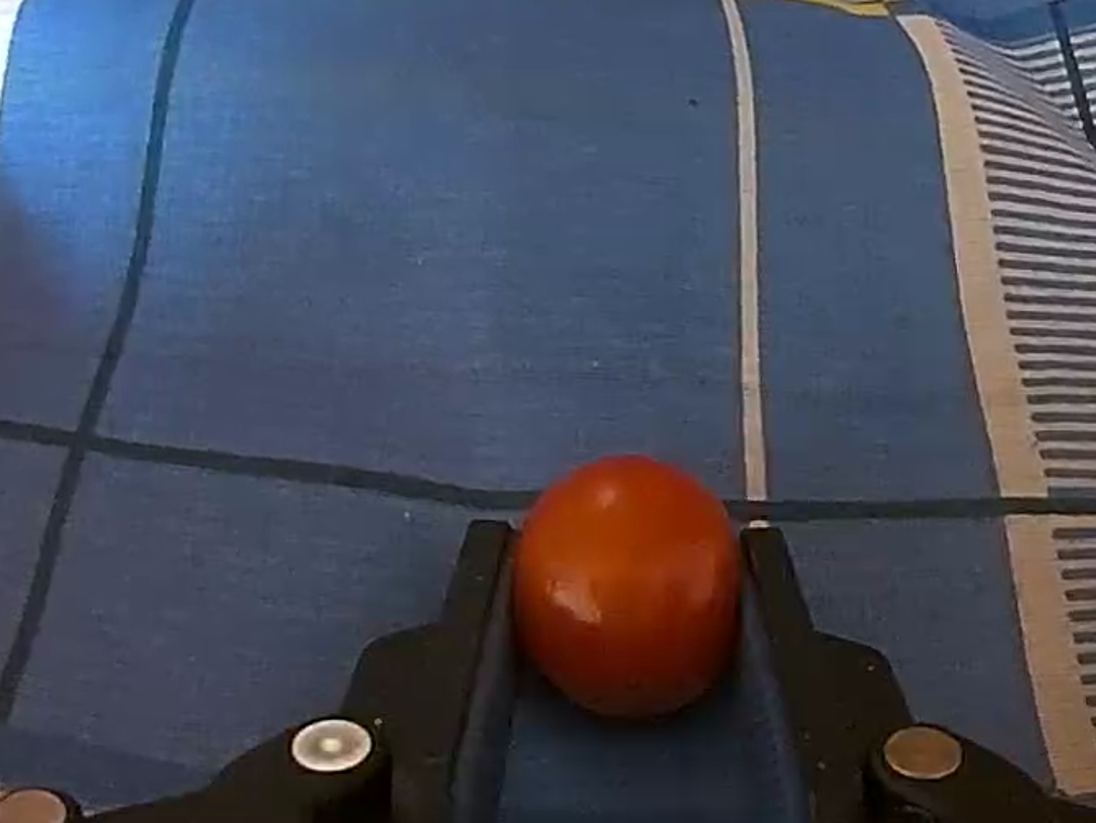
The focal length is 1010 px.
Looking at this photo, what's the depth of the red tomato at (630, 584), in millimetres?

About 104 millimetres from the camera.

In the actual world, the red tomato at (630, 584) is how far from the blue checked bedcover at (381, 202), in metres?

I get 0.076 metres.

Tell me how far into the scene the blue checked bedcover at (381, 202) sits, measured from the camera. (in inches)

Roughly 6.0 inches.

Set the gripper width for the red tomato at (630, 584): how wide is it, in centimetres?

The red tomato at (630, 584): about 2.5 centimetres.

